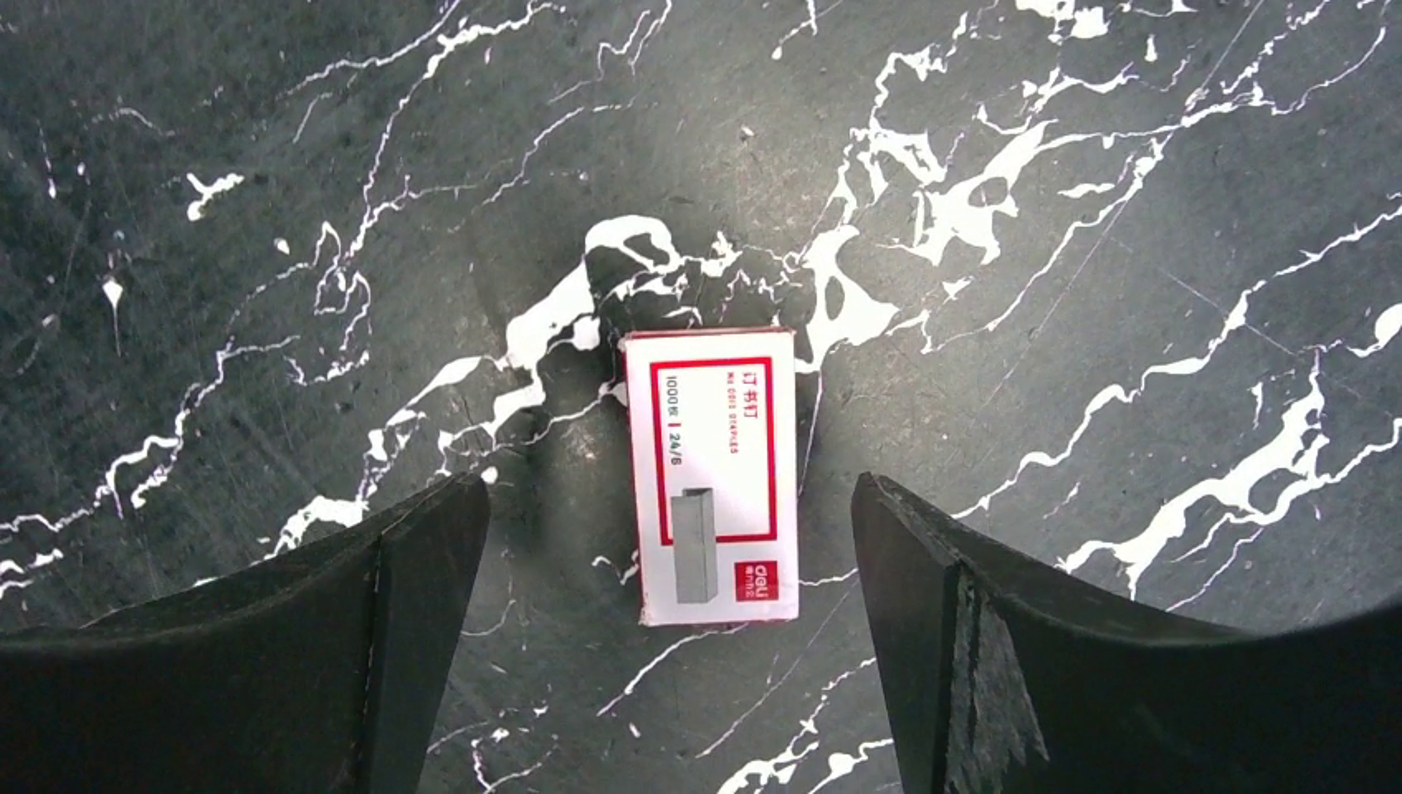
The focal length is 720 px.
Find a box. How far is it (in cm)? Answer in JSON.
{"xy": [713, 425], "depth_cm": 16.1}
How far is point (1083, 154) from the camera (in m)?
0.16
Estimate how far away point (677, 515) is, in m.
0.16
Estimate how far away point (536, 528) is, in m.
0.18
